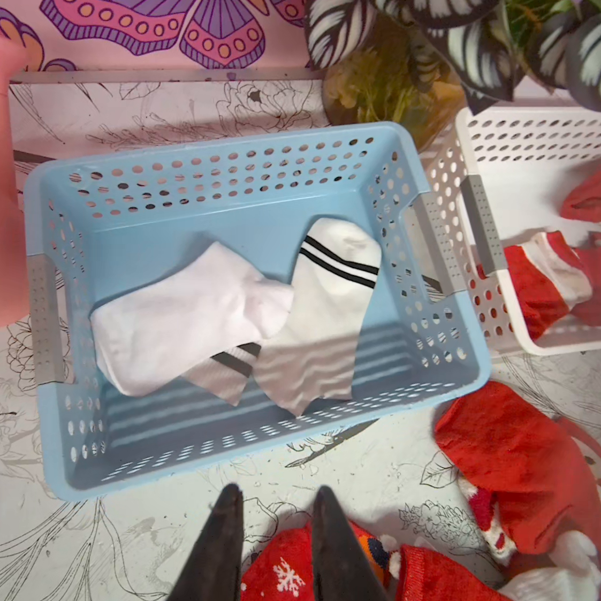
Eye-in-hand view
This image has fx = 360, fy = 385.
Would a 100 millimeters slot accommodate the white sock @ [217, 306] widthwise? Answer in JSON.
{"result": true}
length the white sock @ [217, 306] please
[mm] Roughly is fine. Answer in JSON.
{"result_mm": 149}
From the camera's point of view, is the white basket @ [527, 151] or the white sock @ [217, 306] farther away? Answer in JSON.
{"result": "white basket"}
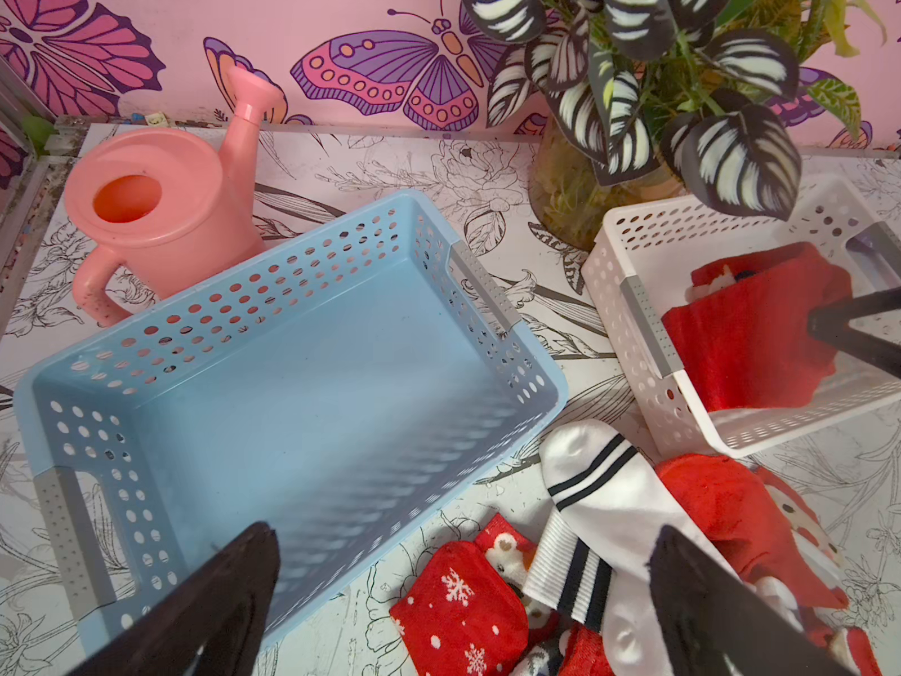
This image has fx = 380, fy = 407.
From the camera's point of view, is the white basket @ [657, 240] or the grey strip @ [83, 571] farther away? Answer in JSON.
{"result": "white basket"}
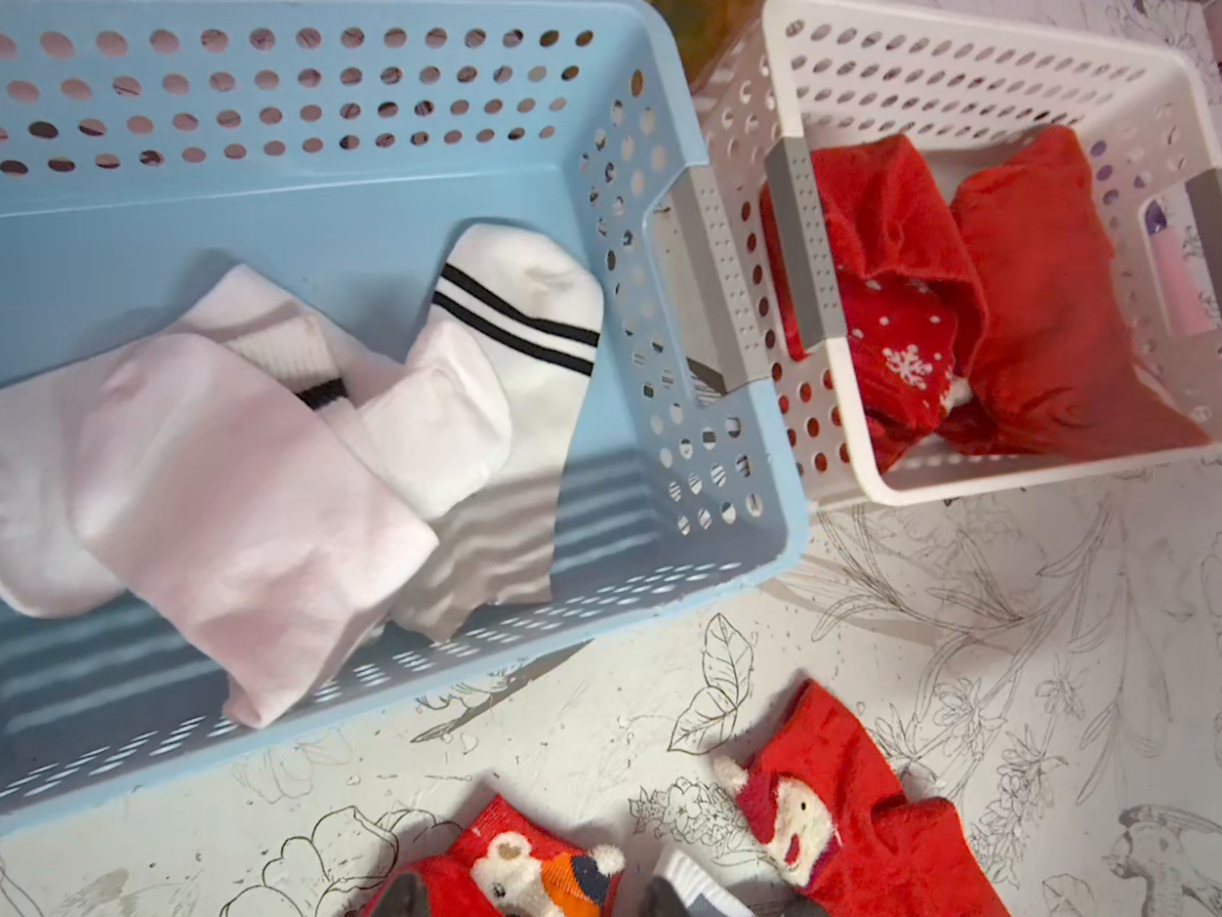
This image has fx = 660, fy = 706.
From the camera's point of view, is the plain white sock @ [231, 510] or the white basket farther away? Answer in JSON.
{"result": "white basket"}
